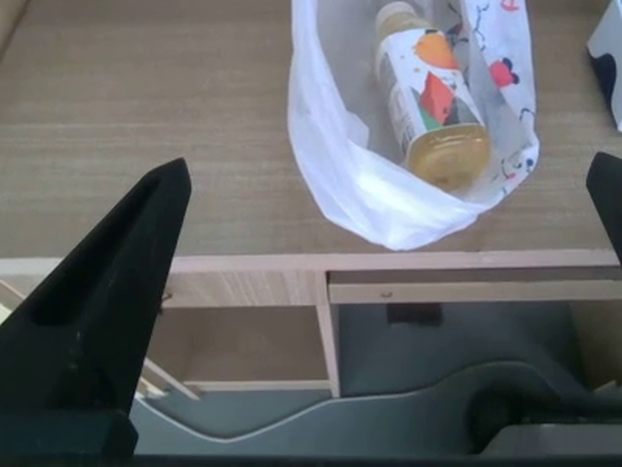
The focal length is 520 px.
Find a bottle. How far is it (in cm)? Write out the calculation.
Location: (440, 131)
Endpoints: (390, 112), (464, 80)
Apparent size = sqrt((464 - 390)^2 + (112 - 80)^2) = 81 px
Actual size ≈ 6.3 cm
Distance = focal length * actual size / apparent size = 520 * 6.3 / 81 = 40.4 cm
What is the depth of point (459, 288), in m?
0.49
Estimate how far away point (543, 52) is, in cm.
50.9
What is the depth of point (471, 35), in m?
0.44
